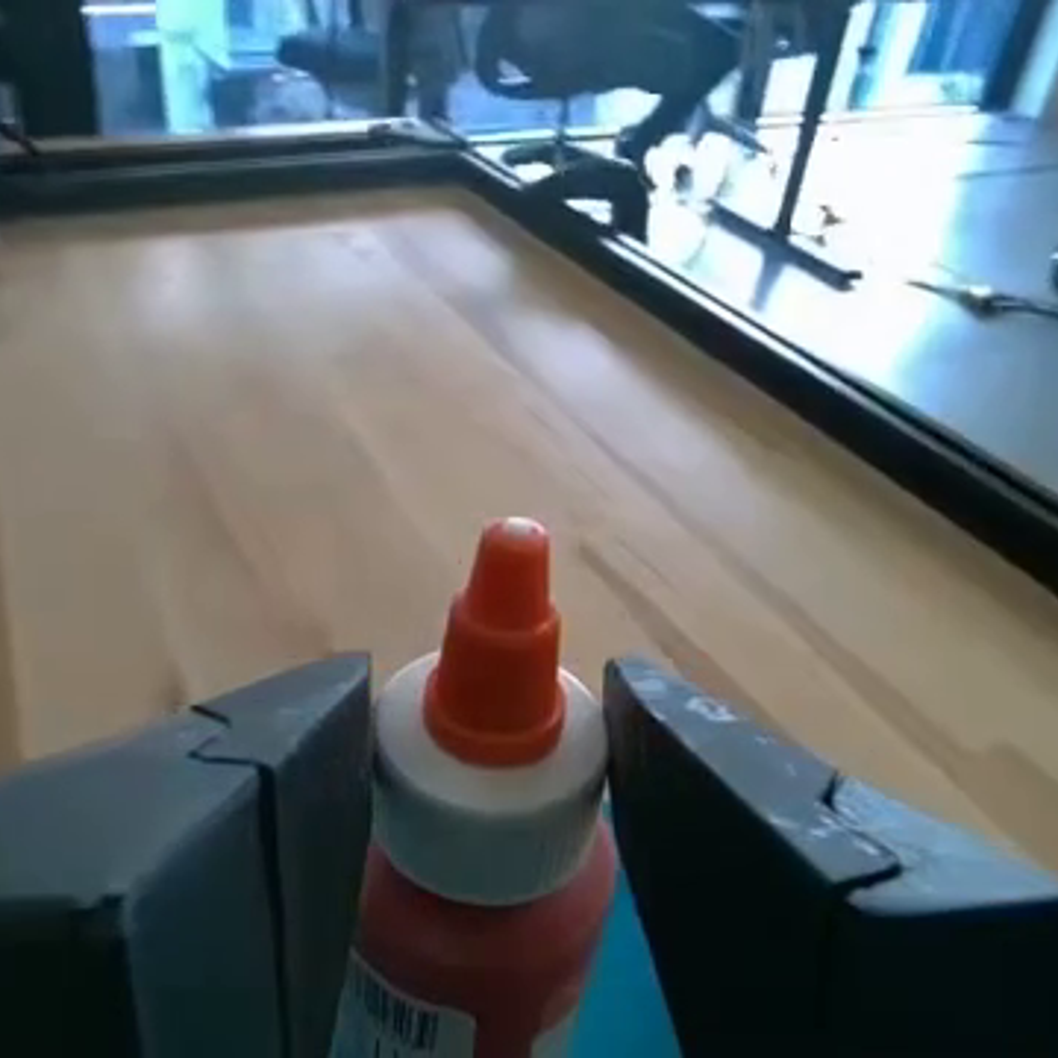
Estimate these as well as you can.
What would the orange-red pointed cap at (492, 695) measure tip to tip?
26 mm
how wide would u say the orange-red pointed cap at (492, 695) is
12 mm
Report the depth value at the orange-red pointed cap at (492, 695).
100 mm
How far back from the lens is the red food coloring bottle at (492, 841)?
99 mm
